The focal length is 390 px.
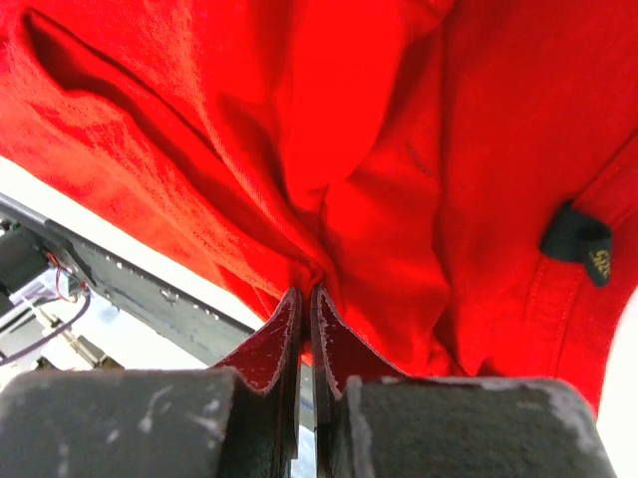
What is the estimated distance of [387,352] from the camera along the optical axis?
0.493ft

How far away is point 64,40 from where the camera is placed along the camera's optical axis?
156mm

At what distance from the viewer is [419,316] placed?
0.446 feet

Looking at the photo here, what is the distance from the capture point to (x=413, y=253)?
0.123 metres

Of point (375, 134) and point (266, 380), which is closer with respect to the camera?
point (266, 380)

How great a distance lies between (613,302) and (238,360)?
9.3cm

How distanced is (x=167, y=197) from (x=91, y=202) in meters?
0.131

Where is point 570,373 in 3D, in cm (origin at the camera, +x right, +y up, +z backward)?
(8.0, -4.2, -12.2)

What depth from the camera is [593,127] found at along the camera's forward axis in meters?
0.076

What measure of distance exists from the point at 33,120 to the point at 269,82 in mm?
214

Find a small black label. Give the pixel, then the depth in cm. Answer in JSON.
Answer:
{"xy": [576, 241], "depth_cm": 9.0}

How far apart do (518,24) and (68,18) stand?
0.159 metres

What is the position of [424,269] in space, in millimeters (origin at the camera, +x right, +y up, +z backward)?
(34, -9, -125)

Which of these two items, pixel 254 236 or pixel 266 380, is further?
pixel 254 236

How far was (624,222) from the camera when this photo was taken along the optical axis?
0.083 metres

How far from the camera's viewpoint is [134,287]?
1.253ft

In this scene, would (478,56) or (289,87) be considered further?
(289,87)

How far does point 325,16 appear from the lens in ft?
0.275
